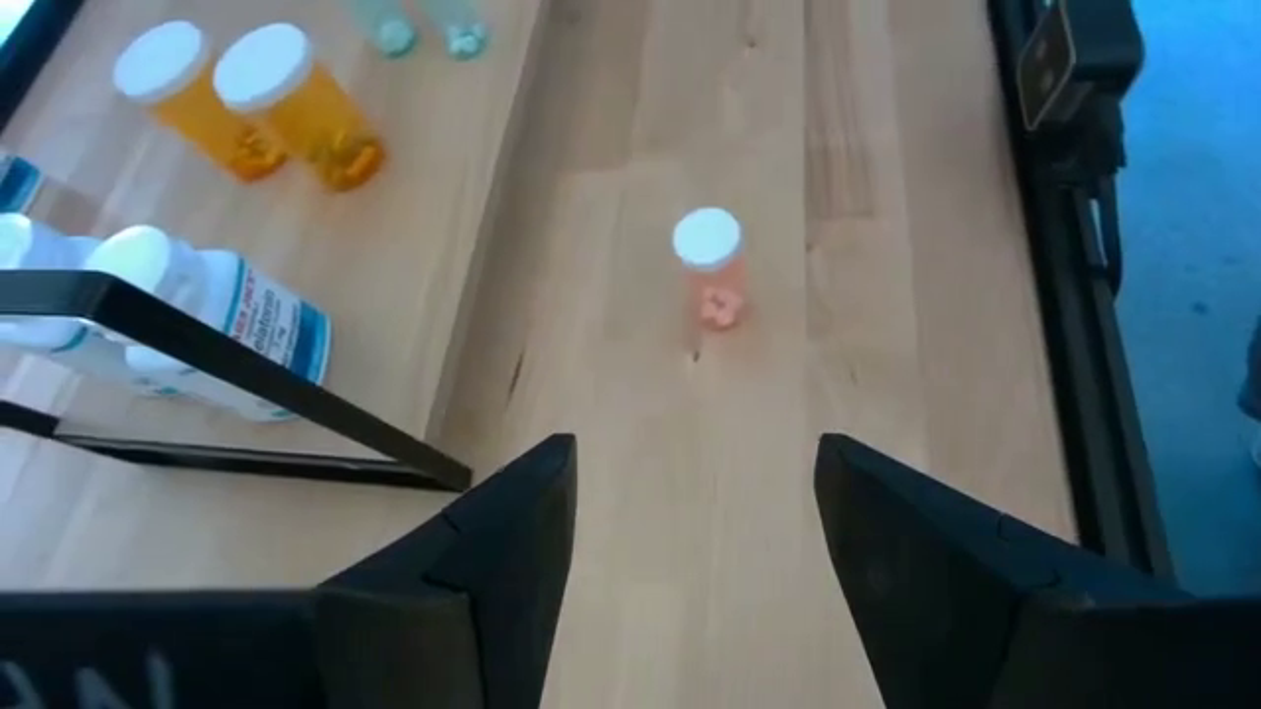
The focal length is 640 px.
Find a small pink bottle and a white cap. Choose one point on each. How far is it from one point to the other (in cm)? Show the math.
Small pink bottle: at (706, 245), depth ≈ 24.7 cm
White cap: at (265, 65), depth ≈ 27.2 cm
Difference in the image plane ≈ 20.5 cm
Depth difference = 27.2 − 24.7 = 2.5 cm
Straight-line distance = √(difference in the image plane² + depth difference²) = √(20.5² + 2.5²) = 20.7 cm
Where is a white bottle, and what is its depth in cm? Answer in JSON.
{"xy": [203, 282], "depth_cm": 22.3}
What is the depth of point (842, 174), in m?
0.32
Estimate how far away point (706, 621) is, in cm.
24.9
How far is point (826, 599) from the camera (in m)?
0.24
